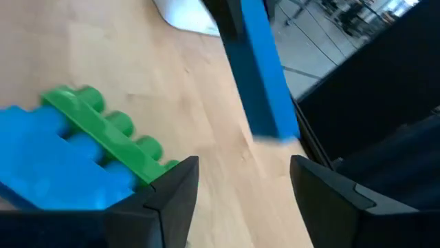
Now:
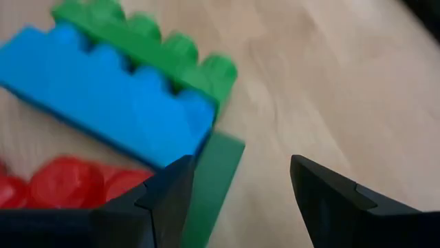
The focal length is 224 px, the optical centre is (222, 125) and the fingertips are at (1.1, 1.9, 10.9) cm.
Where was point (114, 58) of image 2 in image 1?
[90, 150]
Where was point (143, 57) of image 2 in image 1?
[115, 154]
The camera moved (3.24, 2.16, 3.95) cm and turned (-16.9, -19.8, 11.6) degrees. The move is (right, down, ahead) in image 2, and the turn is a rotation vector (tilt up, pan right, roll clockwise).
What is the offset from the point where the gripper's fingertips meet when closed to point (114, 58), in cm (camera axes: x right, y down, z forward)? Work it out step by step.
Match in image 1: (90, 150)
Lens distortion: small
With the camera's turn undone = (90, 150) rotated by (16.9, 19.8, -11.6) degrees = (180, 100)
Disparity in x = 180 − 114 = 66 px
Pixels from centre = 180 − 222 = -42 px
Depth = (focal length × move right − pixels from centre × move ahead) / disparity = (224 × 3.24 − (-42) × 3.95) / 66 = (725.76 − (-165.9)) / 66 = 891.66 / 66 = 13.5 cm
Right of the camera = (x − centre x) × depth / focal length = (114 − 222) × 13.5 / 224 = -6.5 cm
Down from the camera = (y − centre y) × depth / focal length = (58 − 125) × 13.5 / 224 = -4.0 cm
Offset = (right, down, depth) − fingertips = (-6.5, -4.0, 13.5) − (1.1, 1.9, 10.9) = (-7.6, -5.9, 2.6) cm
Is that point where the fingertips would close? no
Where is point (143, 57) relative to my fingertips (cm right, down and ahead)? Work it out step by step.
Match in image 1: (115, 154)
Lens distortion: small
With the camera's turn undone = (115, 154) rotated by (16.9, 19.8, -11.6) degrees = (200, 99)
Disparity in x = 200 − 143 = 57 px
Pixels from centre = 200 − 222 = -22 px
Depth = (focal length × move right − pixels from centre × move ahead) / disparity = (224 × 3.24 − (-22) × 3.95) / 57 = (725.76 − (-86.9)) / 57 = 812.66 / 57 = 14.3 cm
Right of the camera = (x − centre x) × depth / focal length = (143 − 222) × 14.3 / 224 = -5.0 cm
Down from the camera = (y − centre y) × depth / focal length = (57 − 125) × 14.3 / 224 = -4.3 cm
Offset = (right, down, depth) − fingertips = (-5.0, -4.3, 14.3) − (1.1, 1.9, 10.9) = (-6.1, -6.2, 3.4) cm
Is that point where the fingertips would close? no
